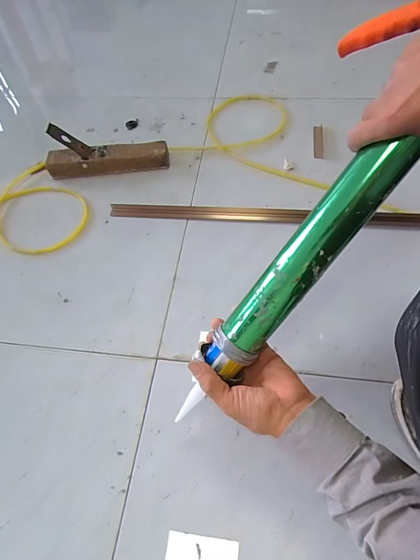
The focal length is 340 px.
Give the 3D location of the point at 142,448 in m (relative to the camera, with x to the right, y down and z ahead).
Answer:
(-0.096, 0.240, 0.490)

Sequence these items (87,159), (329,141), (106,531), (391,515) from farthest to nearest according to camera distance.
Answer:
(329,141), (87,159), (106,531), (391,515)

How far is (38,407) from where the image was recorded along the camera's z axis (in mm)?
526

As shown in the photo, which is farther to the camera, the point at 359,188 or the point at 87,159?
the point at 87,159

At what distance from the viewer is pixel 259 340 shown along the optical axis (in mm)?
385

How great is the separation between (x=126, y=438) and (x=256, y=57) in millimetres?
1059

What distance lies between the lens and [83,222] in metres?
0.73

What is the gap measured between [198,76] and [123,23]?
375 mm

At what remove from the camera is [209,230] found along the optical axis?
711 mm

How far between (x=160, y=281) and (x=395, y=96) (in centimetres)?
46.2

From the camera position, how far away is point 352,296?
23.96 inches

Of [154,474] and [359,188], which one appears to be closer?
[359,188]

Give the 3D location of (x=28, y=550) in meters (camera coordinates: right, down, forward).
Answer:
(-0.227, 0.339, 0.431)

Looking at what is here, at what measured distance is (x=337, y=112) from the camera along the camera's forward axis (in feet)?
2.90

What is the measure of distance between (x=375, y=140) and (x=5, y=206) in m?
0.72

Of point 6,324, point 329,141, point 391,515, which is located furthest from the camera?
point 329,141

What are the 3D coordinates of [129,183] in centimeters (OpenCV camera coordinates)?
(-18.3, -22.0, 78.1)

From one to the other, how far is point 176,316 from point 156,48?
144.7 centimetres

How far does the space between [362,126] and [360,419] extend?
1.293 ft

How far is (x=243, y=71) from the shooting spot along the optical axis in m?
1.02

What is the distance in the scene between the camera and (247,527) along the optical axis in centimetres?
43.8

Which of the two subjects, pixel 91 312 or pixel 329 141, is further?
pixel 329 141

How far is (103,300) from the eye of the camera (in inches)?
24.85
